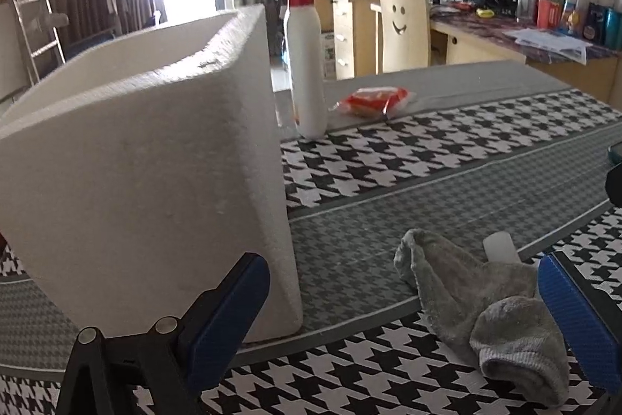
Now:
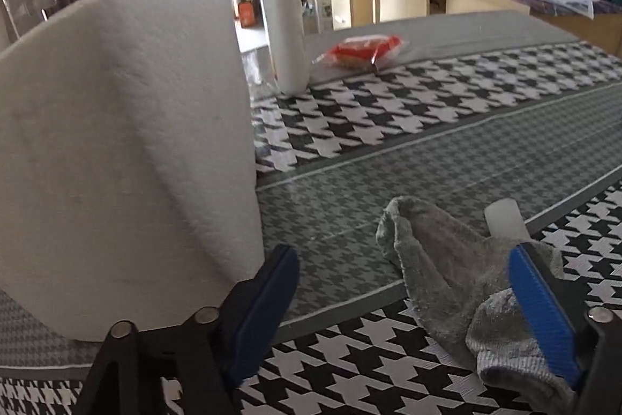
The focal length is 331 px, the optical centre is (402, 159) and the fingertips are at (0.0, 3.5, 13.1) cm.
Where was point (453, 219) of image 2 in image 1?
[457, 248]
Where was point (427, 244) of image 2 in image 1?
[437, 267]
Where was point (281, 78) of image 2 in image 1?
[303, 124]
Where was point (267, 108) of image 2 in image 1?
[289, 150]
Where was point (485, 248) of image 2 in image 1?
[483, 271]
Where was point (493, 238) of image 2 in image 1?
[490, 263]
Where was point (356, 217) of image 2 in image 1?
[375, 246]
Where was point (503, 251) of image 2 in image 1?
[499, 272]
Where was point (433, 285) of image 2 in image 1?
[442, 299]
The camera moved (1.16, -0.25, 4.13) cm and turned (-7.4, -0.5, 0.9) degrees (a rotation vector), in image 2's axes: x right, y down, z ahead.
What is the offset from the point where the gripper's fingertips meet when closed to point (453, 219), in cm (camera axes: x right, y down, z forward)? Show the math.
Same point in image 1: (457, 248)
Lens distortion: too large to triangulate
Estimated depth ≈ 18.6 cm
Right of the camera = (x - centre x) * depth / focal length = (453 - 402) * 18.6 / 331 = 2.9 cm
Down from the camera = (y - centre y) * depth / focal length = (219 - 159) * 18.6 / 331 = 3.4 cm
From the fingertips = (right, down, depth) - fingertips = (2.9, 3.4, 18.6) - (0.0, 3.5, 13.1) = (2.9, -0.1, 5.5) cm
Would closing now pinch that exact spot? no
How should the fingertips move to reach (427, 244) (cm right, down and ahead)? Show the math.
Same point in image 1: (437, 267)
Lens distortion: too large to triangulate
Estimated depth ≈ 17.3 cm
Right of the camera = (x - centre x) * depth / focal length = (427 - 402) * 17.3 / 331 = 1.3 cm
Down from the camera = (y - centre y) * depth / focal length = (244 - 159) * 17.3 / 331 = 4.4 cm
From the fingertips = (right, down, depth) - fingertips = (1.3, 4.4, 17.3) - (0.0, 3.5, 13.1) = (1.3, 0.9, 4.2) cm
Would closing now pinch that exact spot? no
